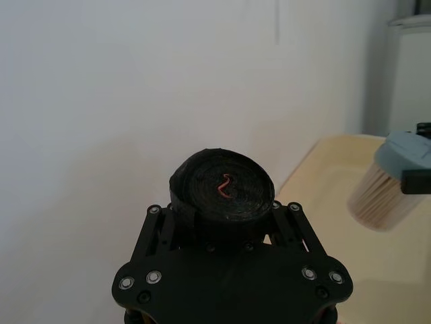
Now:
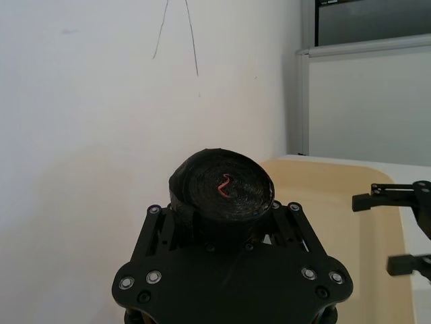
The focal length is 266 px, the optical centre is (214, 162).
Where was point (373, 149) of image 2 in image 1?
out of view
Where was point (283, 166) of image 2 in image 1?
[355, 144]
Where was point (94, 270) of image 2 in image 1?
hidden
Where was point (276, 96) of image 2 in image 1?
[356, 72]
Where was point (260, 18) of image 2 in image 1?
out of view
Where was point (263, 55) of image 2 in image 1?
[346, 26]
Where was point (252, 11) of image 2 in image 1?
out of view
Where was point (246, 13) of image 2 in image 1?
out of view
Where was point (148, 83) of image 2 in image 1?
[230, 50]
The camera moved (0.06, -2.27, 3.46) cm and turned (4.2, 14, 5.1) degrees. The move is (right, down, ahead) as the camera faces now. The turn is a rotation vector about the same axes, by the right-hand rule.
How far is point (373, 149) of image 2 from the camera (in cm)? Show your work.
Match in image 1: out of view, so can't triangulate
Depth by eye ≈ 91.0 cm
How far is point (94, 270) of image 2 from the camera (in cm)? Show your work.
Match in image 1: hidden, so can't triangulate
Depth by eye ≈ 23.6 cm
